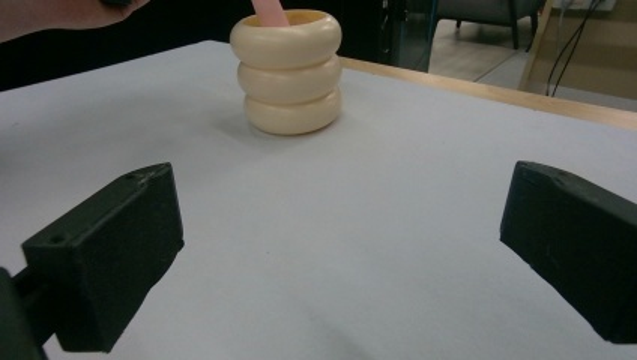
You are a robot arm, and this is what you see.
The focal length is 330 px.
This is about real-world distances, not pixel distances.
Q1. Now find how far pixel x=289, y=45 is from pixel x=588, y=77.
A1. 1.400 metres.

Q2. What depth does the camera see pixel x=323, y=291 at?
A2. 0.177 metres.

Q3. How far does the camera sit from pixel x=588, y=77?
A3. 1.192 metres.

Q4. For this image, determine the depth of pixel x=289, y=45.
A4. 0.268 metres.

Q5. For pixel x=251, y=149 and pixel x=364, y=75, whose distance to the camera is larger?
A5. Pixel x=364, y=75.

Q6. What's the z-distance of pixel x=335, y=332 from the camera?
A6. 0.159 metres.

